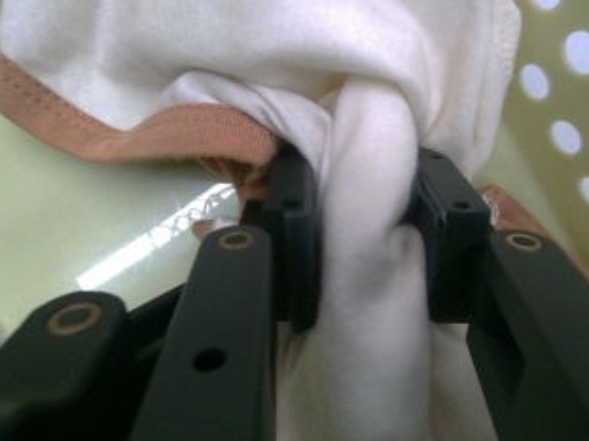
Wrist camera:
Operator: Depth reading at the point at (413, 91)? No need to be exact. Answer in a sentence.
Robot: The point at (413, 91) has a depth from the camera of 4 inches.
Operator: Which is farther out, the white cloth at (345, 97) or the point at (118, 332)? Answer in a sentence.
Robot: Of the white cloth at (345, 97) and the point at (118, 332), the camera is farther from the white cloth at (345, 97).
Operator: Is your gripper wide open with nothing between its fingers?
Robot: No, it isn't.
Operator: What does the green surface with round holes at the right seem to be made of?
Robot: Plastic
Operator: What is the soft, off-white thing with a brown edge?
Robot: It is a piece of cloth, possibly a garment, with brown trim.
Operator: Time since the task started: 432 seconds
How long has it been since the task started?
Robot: 432 seconds
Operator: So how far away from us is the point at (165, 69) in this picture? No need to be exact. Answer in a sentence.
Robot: The depth of the point at (165, 69) is 4 inches.
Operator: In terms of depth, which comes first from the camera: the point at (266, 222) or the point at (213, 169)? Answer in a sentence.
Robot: Of the point at (266, 222) and the point at (213, 169), the one in front from the camera's view is the point at (266, 222).
